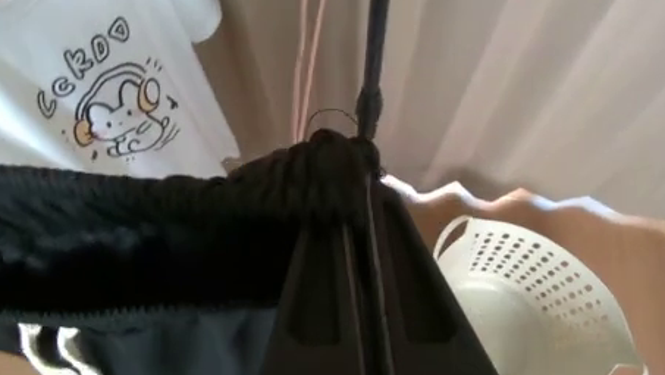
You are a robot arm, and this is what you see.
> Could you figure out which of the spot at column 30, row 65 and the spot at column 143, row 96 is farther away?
The spot at column 143, row 96.
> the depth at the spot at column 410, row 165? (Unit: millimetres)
1353 mm.
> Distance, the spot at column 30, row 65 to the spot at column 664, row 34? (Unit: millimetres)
954 mm.
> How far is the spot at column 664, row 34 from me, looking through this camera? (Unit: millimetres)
819 mm.
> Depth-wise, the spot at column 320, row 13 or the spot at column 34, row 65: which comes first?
The spot at column 34, row 65.
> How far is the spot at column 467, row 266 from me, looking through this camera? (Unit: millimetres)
1245 mm.
